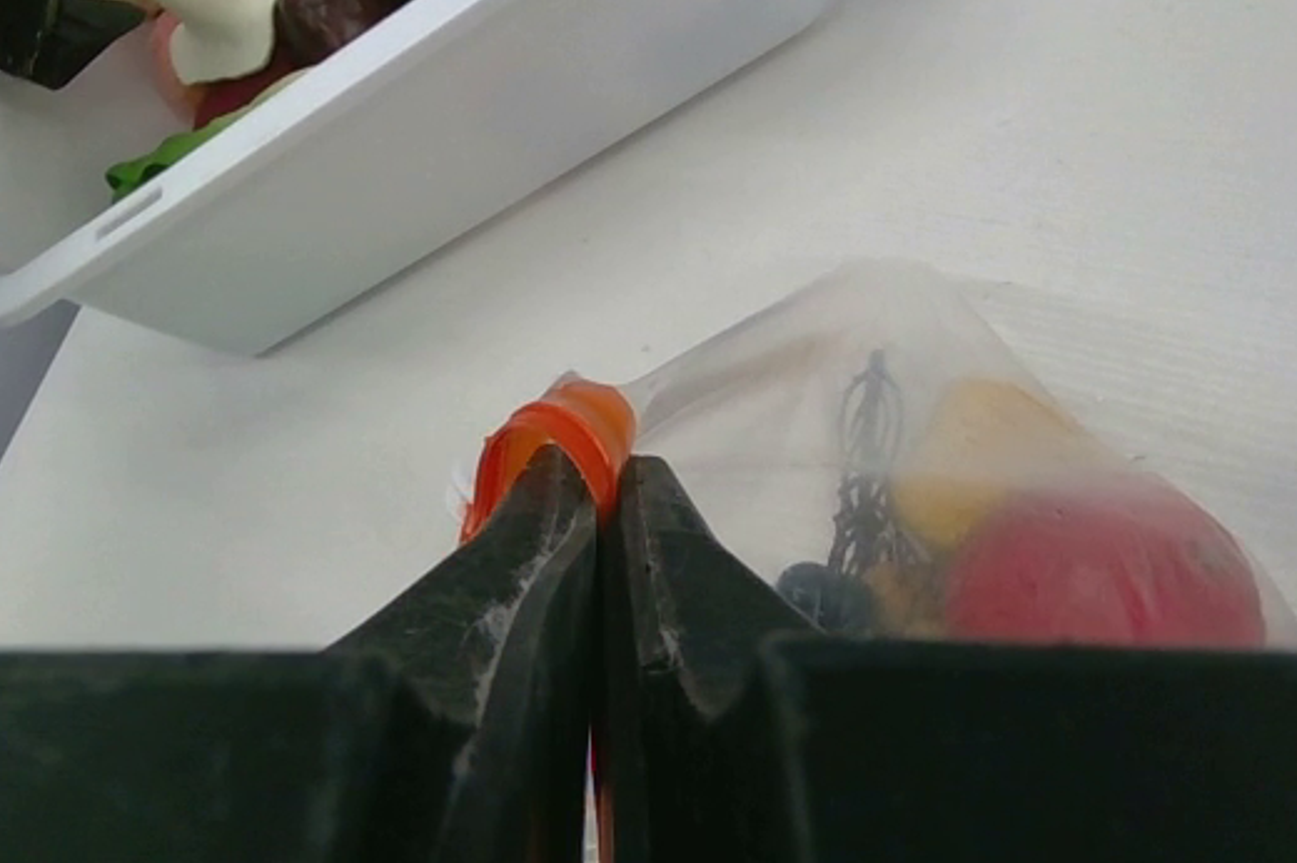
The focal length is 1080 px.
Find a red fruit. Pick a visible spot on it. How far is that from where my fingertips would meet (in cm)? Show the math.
Where the fingertips would meet: at (599, 479), depth: about 14.9 cm
Red fruit: at (1098, 564), depth: about 32.1 cm
Ahead = object depth - fingertip depth = 32.1 - 14.9 = 17.2 cm
Right of the fingertips: about 14.6 cm
Down from the fingertips: about 4.7 cm
Distance = sqrt(ahead^2 + right^2 + down^2) = sqrt(17.2^2 + 14.6^2 + 4.7^2) = 23.0 cm
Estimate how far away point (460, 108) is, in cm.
44.6
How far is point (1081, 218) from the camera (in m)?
0.396
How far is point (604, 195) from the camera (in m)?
0.510
